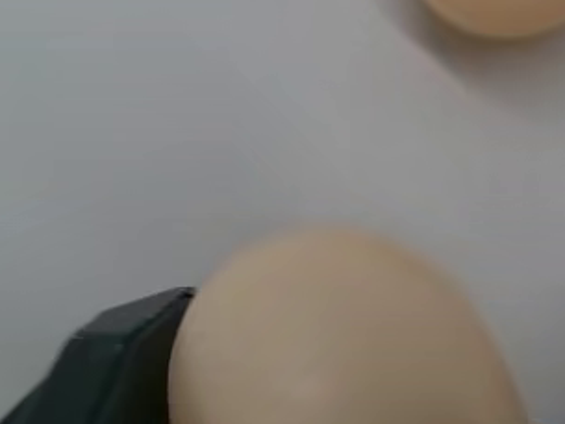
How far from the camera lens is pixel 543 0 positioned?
9.7cm

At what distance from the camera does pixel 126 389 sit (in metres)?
0.07

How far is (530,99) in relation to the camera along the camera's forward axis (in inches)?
4.45

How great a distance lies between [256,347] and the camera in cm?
7.7

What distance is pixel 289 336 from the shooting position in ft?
0.25

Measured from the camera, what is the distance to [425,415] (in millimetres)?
74

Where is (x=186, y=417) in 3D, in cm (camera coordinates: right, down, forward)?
(-1.0, 2.2, 7.9)

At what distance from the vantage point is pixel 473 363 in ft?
0.26

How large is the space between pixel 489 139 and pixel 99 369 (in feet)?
0.22

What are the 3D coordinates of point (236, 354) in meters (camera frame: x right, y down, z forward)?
(-0.005, 0.015, 0.077)

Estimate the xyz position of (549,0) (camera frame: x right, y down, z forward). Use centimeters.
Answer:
(3.6, -2.8, 9.7)

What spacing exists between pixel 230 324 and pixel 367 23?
0.06 m

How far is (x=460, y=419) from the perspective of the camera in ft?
0.24

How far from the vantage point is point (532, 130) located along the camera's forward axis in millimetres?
111
